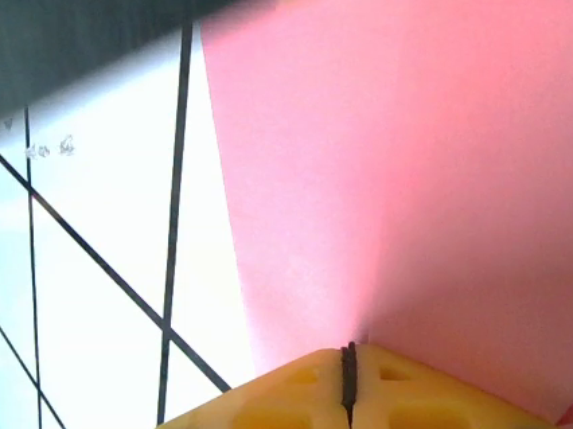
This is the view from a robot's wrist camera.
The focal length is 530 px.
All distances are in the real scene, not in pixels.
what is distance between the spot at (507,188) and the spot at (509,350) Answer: 2.2 cm.
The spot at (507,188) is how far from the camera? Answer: 6.4 cm.
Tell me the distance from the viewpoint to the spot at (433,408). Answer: 7.0 cm.
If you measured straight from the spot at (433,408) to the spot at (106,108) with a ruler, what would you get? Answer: 11.9 cm.
